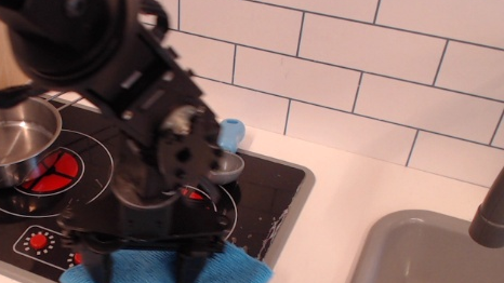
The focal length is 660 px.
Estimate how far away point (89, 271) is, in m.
0.42
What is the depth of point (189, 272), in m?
0.42
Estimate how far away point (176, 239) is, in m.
0.41
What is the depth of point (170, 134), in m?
0.29
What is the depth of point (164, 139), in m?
0.29
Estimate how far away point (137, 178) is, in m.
0.34
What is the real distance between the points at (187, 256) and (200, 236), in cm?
1.5
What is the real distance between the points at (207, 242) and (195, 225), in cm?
2.1
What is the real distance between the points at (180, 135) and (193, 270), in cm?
14.1
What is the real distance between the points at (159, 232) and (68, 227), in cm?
5.7
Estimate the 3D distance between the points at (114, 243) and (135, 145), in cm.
10.3
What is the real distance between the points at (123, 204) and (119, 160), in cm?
2.6
